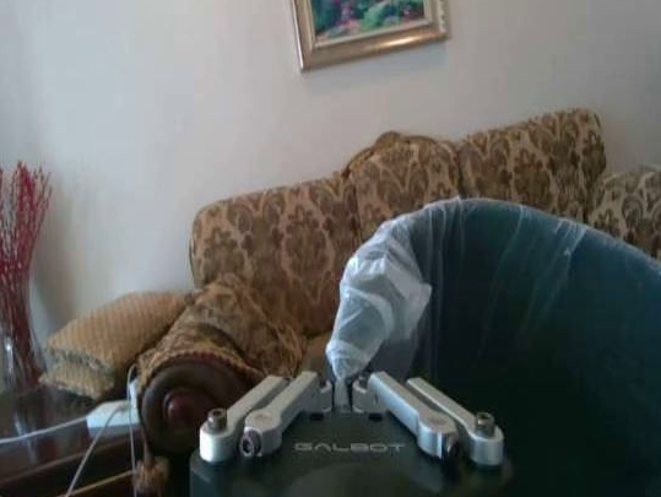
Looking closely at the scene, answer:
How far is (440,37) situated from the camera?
212.5 centimetres

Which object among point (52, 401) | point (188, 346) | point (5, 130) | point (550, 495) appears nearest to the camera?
point (550, 495)

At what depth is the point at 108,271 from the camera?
190.0cm

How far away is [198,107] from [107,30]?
19.44 inches

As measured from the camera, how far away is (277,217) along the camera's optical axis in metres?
1.749

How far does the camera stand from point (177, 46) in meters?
1.899

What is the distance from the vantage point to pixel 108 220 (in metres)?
1.887

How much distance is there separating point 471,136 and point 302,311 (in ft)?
3.440

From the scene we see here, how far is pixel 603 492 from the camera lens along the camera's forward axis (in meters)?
0.230

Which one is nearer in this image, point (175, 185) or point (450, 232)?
point (450, 232)

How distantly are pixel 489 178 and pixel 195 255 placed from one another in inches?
54.32

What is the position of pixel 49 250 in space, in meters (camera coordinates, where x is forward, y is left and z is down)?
(1.846, 1.341, 0.009)

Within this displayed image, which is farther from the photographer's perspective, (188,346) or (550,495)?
(188,346)

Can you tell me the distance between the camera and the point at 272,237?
1.736 metres

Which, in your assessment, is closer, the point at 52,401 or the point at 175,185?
the point at 52,401

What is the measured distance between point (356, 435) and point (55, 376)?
5.930 ft

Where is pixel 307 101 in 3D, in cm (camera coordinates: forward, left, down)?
(203.5, 12.0, -57.1)

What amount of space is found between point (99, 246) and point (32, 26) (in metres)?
0.818

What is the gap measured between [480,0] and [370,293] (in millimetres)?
2350

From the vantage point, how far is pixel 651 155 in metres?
2.417

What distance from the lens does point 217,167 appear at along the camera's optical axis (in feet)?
6.456

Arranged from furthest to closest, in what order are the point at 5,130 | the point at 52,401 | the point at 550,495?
1. the point at 5,130
2. the point at 52,401
3. the point at 550,495

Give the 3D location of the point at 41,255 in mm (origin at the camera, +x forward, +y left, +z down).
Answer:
(1841, 1379, 26)
